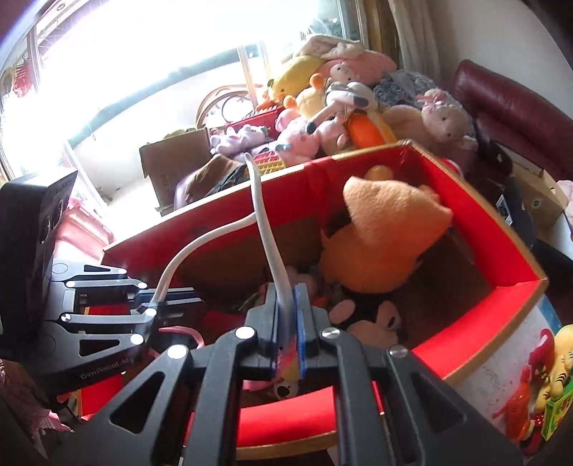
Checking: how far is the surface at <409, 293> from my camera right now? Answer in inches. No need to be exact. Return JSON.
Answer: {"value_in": 13}
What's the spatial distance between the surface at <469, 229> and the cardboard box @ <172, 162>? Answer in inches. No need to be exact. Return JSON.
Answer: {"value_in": 42}
